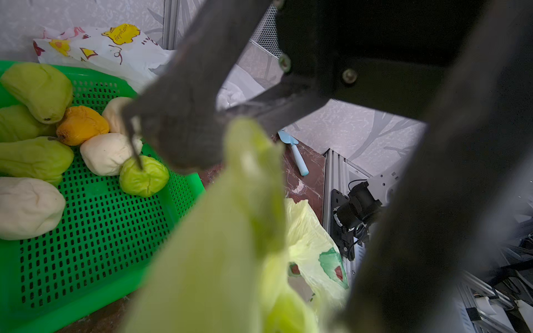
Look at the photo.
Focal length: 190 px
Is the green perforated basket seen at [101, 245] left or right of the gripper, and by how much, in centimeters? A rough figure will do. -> 25 cm left
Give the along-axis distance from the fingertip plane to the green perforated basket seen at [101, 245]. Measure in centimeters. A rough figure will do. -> 14 cm
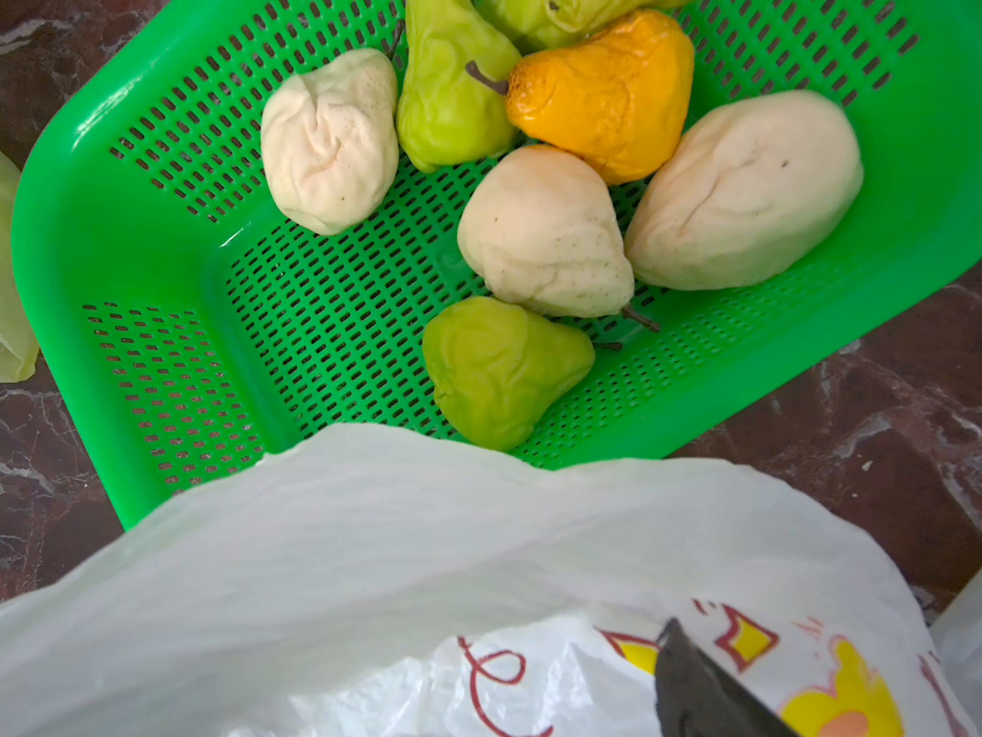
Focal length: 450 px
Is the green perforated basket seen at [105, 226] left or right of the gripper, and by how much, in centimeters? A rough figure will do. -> 18 cm left
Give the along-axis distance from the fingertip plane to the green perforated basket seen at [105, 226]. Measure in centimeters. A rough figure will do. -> 19 cm
